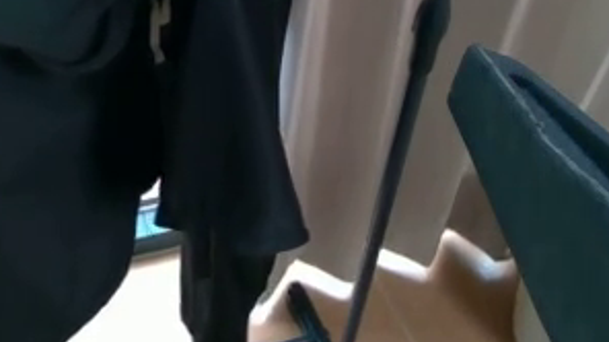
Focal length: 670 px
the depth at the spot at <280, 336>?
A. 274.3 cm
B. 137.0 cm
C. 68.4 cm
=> B
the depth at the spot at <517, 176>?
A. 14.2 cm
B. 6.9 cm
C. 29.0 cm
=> A
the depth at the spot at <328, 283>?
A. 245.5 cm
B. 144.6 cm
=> B
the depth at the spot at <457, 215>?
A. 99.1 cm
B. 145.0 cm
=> B
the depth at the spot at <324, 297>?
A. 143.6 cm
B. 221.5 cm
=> A
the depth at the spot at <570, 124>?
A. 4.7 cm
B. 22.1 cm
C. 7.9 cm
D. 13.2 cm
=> D
